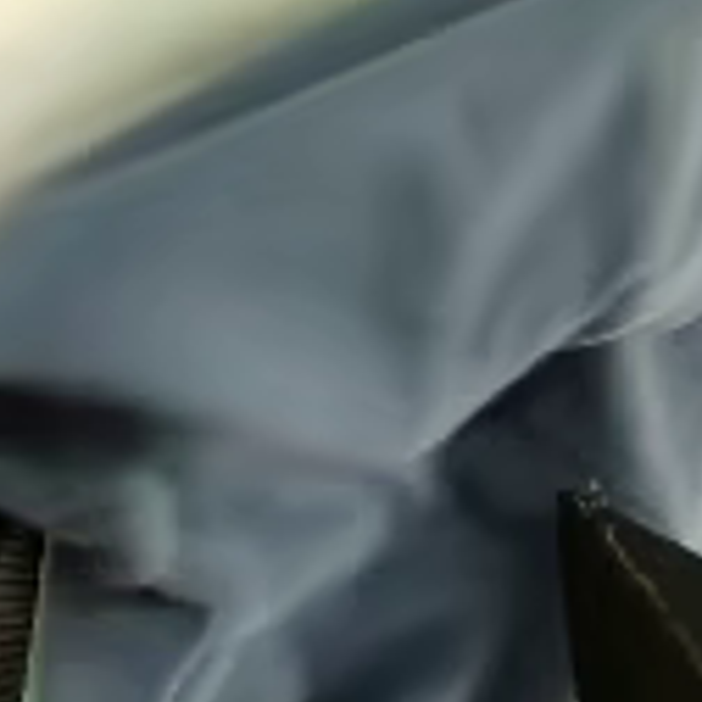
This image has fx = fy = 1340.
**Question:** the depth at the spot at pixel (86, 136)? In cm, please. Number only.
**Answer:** 15.6

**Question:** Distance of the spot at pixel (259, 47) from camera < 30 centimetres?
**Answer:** Yes.

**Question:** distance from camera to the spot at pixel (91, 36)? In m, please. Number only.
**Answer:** 0.150

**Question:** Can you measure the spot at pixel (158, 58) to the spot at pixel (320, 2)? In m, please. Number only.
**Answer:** 0.027

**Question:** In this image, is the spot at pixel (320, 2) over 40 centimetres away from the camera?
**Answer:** No.

